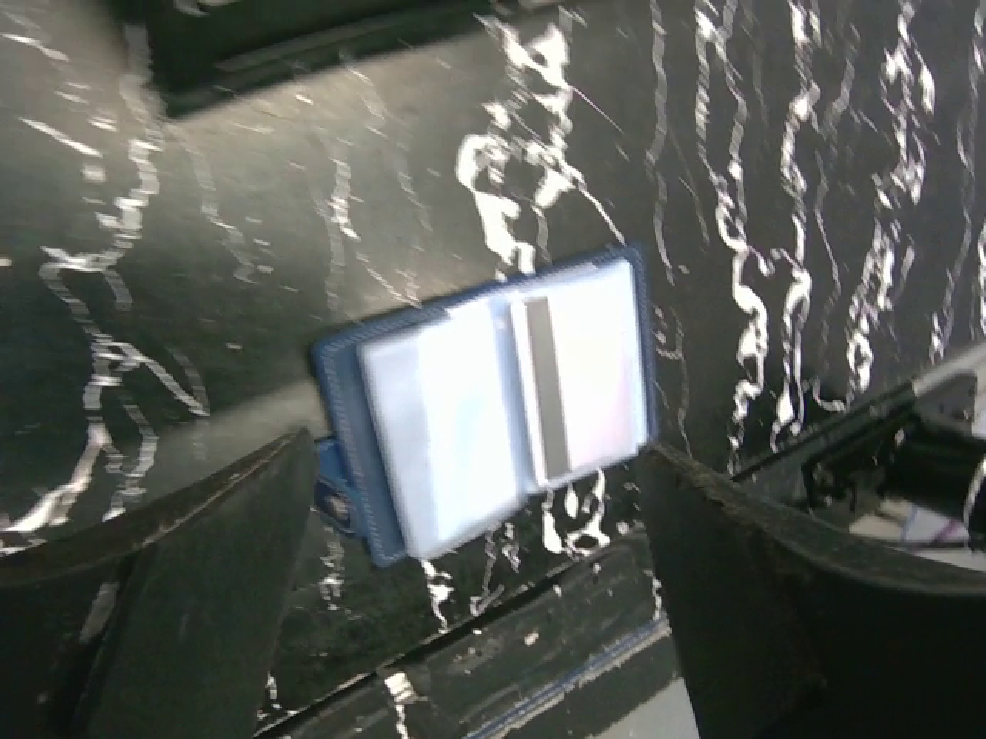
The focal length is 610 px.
Question: fingertips to the card holder @ (478, 401), forward component along the tool axis only in centimeters? Format: JSON
Answer: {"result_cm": 7.4}

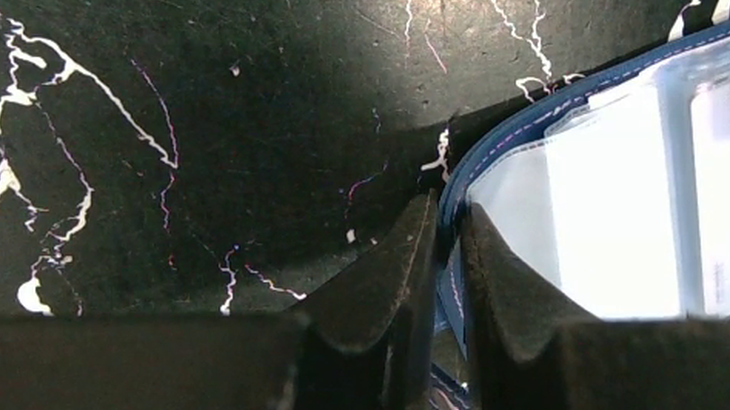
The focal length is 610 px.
Question: fingertips to the card holder @ (649, 187), forward component along the tool axis only in centimeters? Format: JSON
Answer: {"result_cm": 1.7}

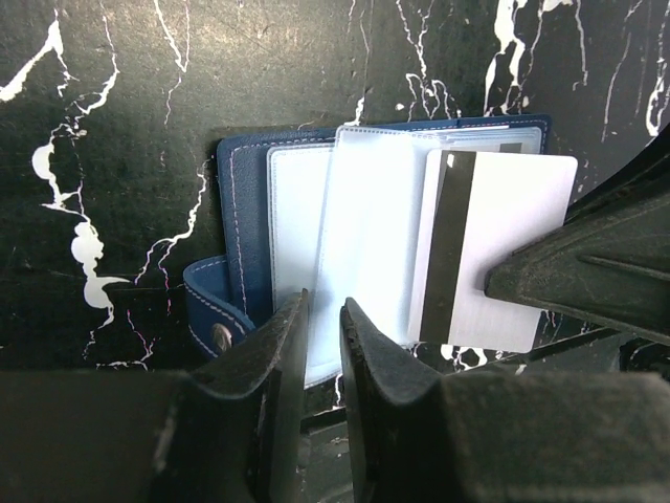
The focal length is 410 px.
Question: fingertips to the white credit card @ (489, 203), forward component along the tool axis only in centimeters? Format: JSON
Answer: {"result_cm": 3.7}

